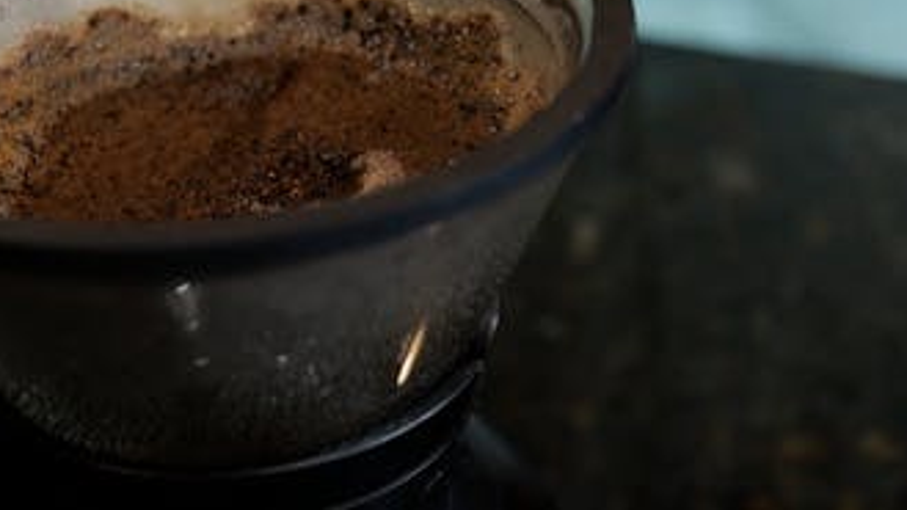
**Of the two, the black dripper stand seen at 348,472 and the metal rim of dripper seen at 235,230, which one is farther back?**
black dripper stand

